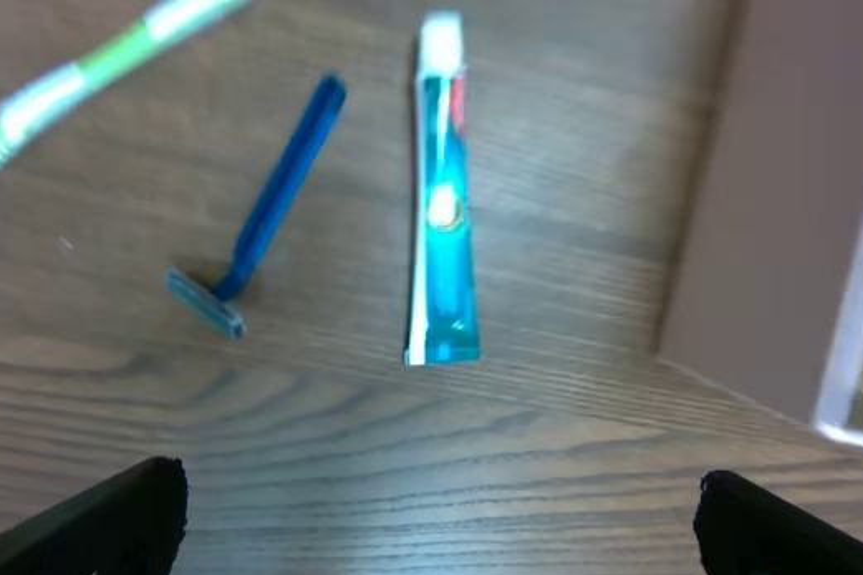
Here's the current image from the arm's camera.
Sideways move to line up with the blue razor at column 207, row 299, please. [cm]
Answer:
9 cm to the left.
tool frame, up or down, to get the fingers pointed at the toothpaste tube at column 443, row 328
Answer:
To aim directly at the toothpaste tube at column 443, row 328, the end effector must shift, in its own frame, down.
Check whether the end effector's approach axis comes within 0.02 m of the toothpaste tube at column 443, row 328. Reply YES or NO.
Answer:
NO
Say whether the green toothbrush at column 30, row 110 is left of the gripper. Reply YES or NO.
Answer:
YES
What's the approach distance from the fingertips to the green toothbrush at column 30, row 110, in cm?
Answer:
Still 15 cm.
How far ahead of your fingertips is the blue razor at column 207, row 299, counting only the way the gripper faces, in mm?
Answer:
Approx. 128 mm.
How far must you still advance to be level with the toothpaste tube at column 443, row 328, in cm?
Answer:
14 cm or so.
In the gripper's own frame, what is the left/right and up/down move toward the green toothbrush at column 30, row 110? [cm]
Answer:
Move 16 cm to the left and 5 cm up.
